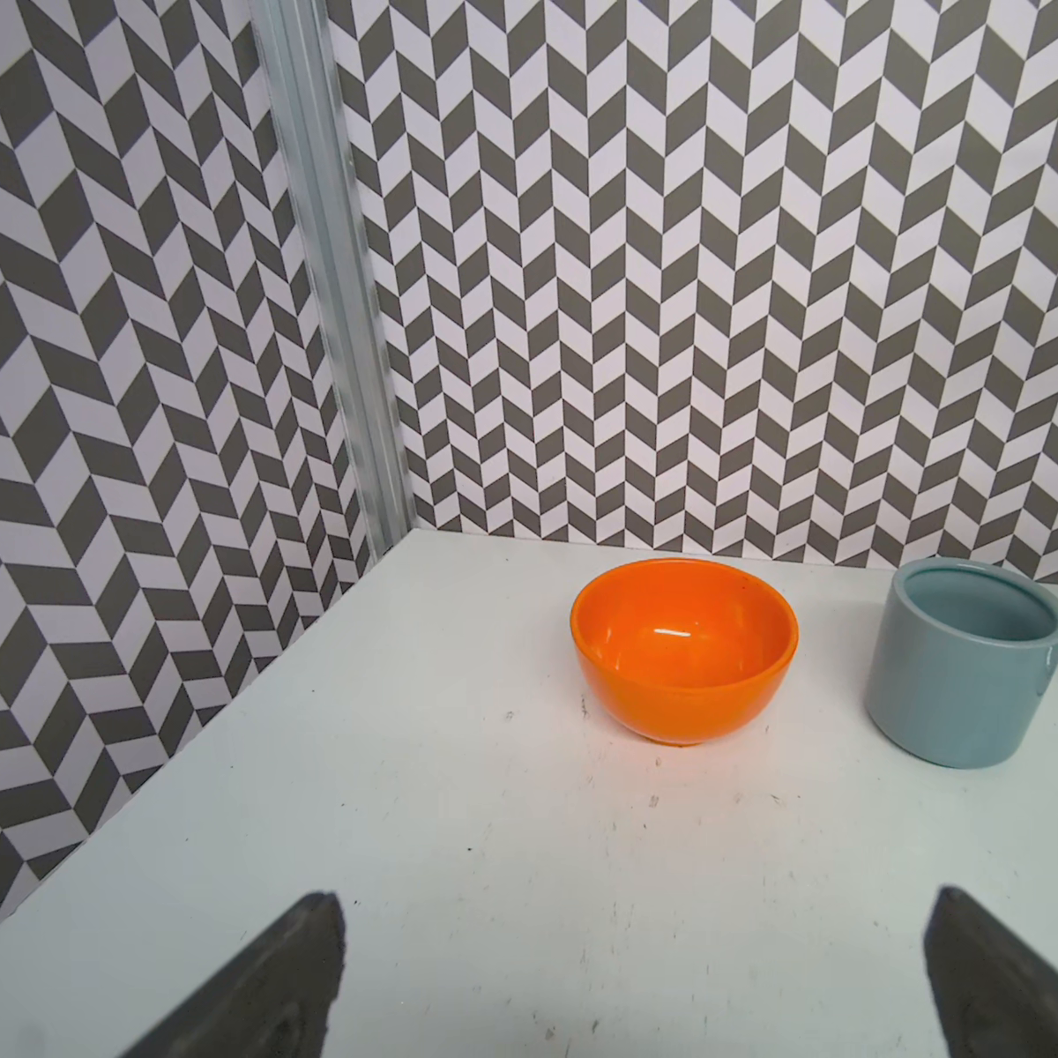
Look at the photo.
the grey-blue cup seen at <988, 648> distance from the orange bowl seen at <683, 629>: 17 cm
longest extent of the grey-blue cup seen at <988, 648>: 10 cm
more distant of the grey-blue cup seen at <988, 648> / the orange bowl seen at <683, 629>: The orange bowl
